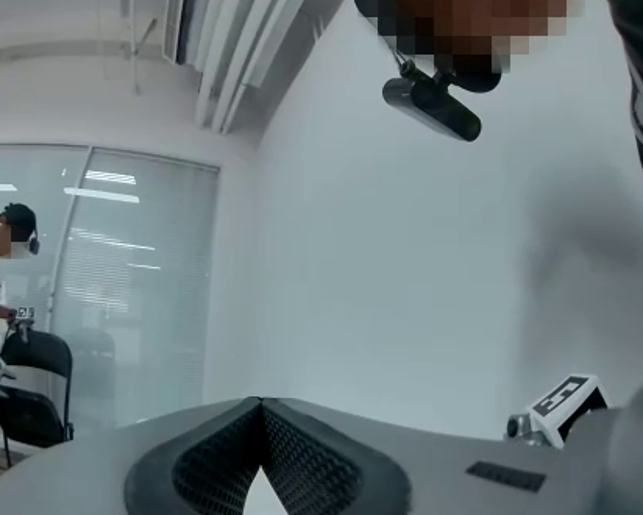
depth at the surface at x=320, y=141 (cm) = 105.2
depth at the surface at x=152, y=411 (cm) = 109.3
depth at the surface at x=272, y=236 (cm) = 138.7
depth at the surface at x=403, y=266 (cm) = 62.6
